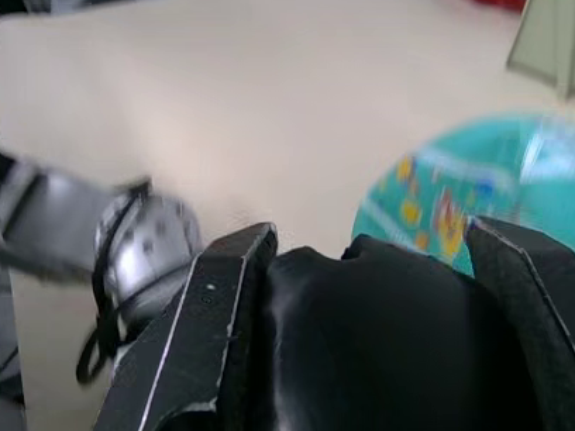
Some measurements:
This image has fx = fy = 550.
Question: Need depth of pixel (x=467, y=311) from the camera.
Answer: That's 7.5 cm.

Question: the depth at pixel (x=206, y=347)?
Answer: It's roughly 6.5 cm from the lens.

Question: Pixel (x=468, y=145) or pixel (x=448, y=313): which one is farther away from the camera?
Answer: The farther one is pixel (x=468, y=145).

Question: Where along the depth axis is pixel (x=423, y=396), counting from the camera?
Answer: 6.6 cm or so.

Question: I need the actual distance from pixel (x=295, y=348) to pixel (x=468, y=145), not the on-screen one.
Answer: approx 23.4 cm

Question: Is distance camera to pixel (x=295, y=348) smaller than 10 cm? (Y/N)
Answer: Y

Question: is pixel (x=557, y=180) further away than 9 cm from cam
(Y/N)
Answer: Y

